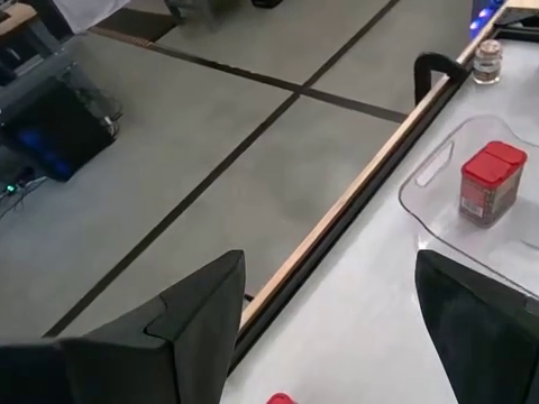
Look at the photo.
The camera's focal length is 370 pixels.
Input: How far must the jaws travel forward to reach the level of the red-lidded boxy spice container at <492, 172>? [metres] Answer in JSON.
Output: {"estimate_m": 0.302}
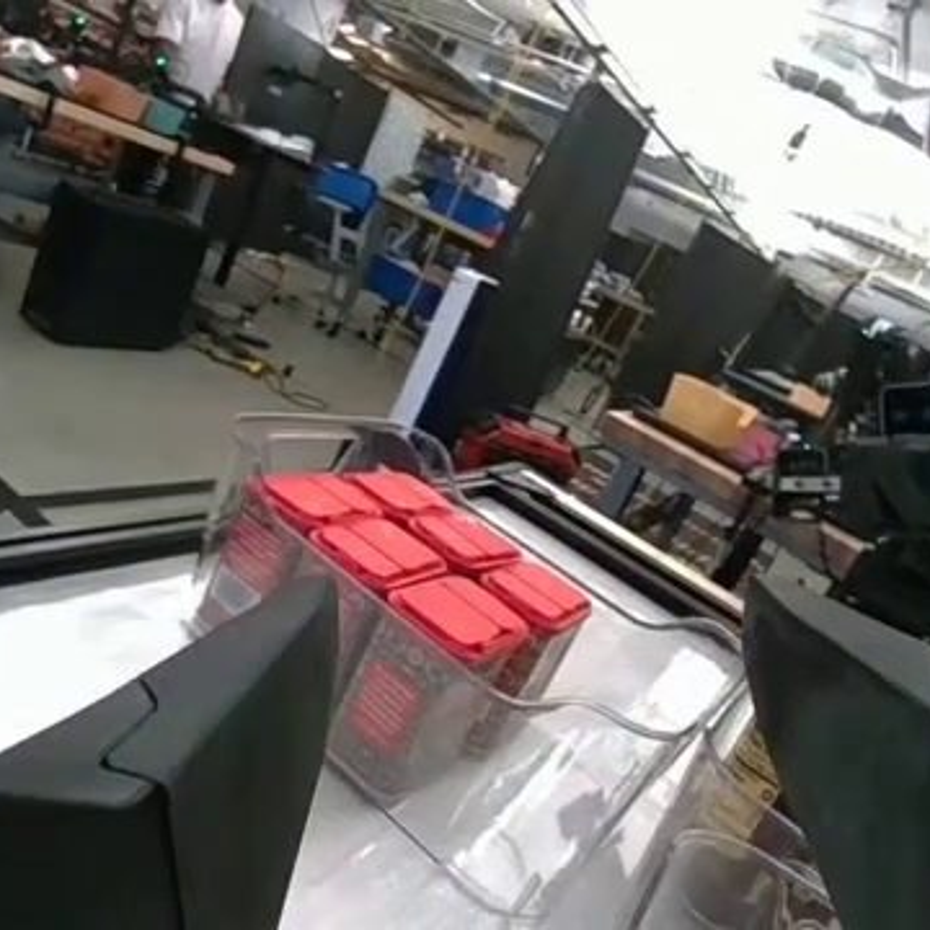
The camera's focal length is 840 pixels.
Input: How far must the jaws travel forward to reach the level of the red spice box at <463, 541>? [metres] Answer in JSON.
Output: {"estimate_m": 0.312}
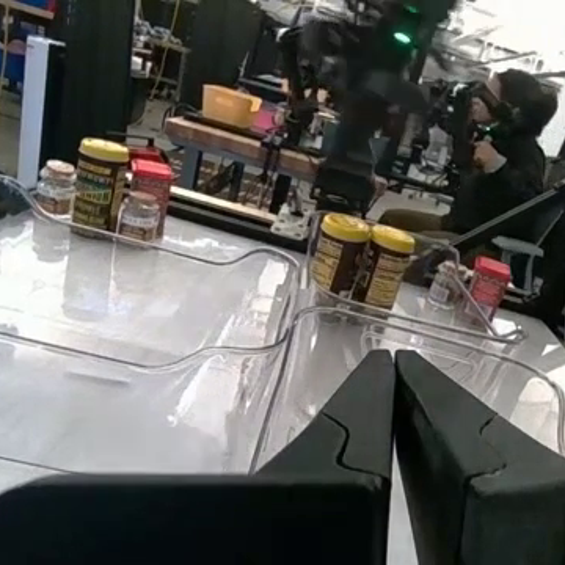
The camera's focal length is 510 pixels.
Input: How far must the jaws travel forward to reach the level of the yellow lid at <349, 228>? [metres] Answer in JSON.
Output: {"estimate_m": 0.417}
